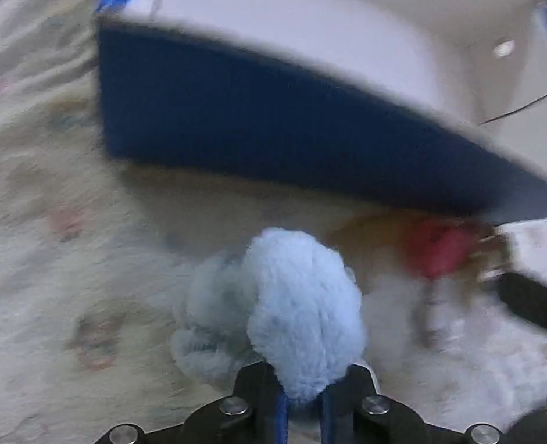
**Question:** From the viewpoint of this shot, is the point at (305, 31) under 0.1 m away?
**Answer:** Nope.

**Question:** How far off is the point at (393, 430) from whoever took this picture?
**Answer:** Its depth is about 6.6 cm.

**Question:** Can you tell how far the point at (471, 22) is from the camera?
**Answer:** Somewhere near 29.7 cm.

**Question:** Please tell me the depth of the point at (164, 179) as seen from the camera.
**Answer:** Roughly 19.4 cm from the viewpoint.

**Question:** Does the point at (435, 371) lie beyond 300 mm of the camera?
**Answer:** Nope.

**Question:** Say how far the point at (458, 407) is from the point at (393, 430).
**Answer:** ~22.2 cm

